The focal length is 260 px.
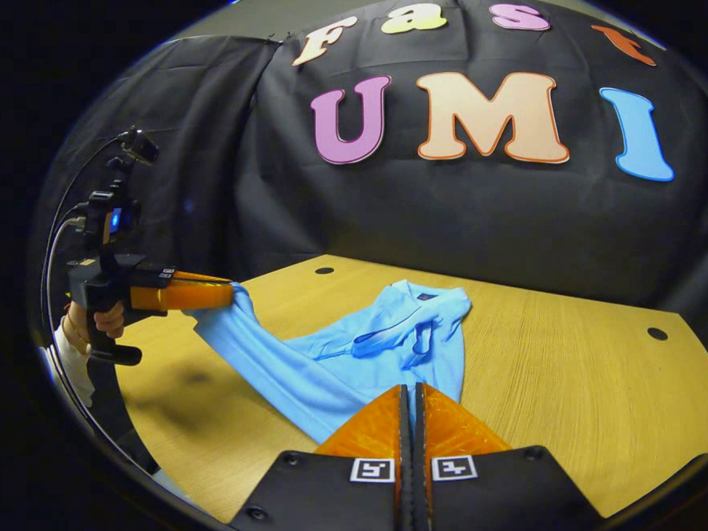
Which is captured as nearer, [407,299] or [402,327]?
[402,327]

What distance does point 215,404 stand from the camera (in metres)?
0.247

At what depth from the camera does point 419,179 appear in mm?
598

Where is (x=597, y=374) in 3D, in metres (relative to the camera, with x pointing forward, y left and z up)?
(0.190, -0.306, -0.164)

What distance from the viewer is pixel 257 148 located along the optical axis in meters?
0.886

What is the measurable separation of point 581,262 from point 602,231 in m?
0.099

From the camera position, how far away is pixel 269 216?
2.987 feet

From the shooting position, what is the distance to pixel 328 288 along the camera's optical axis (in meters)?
0.621

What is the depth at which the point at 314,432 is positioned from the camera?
7.52 inches

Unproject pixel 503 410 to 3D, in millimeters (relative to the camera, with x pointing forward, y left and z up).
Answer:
(195, -147, -175)

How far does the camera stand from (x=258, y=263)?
3.304 feet

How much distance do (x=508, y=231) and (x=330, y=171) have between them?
1.767 ft

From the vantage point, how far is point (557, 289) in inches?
18.29

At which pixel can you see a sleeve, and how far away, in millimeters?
(251, 342), 228 millimeters

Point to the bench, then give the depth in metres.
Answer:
(579,382), 0.192 metres

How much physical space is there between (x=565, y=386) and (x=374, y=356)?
259 millimetres

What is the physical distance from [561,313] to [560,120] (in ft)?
1.659

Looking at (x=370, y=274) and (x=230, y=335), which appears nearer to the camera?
(x=230, y=335)

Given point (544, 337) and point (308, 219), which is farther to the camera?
point (308, 219)
